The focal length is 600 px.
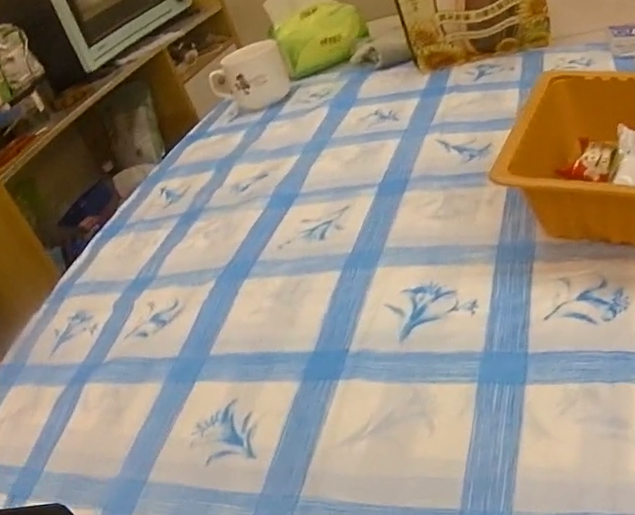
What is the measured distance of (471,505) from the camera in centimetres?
29.3

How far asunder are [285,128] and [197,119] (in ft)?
2.749

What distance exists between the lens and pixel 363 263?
0.492 metres

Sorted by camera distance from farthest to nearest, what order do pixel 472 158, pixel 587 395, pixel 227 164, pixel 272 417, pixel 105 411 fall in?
pixel 227 164
pixel 472 158
pixel 105 411
pixel 272 417
pixel 587 395

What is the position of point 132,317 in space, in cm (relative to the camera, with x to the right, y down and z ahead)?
(-17.3, 4.9, 55.4)

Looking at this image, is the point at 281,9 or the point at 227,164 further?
the point at 281,9

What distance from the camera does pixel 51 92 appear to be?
50.83 inches

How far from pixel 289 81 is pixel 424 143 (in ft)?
1.106

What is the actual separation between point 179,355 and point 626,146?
393 millimetres

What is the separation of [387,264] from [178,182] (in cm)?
38.6

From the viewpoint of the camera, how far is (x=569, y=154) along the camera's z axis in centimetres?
52.6

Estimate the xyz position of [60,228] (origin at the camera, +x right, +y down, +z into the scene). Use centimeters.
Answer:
(-64.7, -10.1, 146.1)

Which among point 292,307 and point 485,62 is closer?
point 292,307

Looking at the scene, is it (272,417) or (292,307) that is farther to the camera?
(292,307)

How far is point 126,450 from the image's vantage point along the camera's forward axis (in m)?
0.417

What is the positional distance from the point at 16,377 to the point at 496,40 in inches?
27.68

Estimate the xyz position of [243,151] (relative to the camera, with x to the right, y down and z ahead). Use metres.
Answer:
(-0.095, -0.137, 0.773)

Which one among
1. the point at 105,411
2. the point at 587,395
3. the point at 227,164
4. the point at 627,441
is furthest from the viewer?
the point at 227,164

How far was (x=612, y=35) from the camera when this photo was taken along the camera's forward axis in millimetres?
686

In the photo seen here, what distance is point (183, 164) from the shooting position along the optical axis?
32.07 inches

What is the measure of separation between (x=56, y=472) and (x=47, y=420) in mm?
70

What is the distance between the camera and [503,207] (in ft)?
1.624

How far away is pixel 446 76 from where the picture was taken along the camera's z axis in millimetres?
766
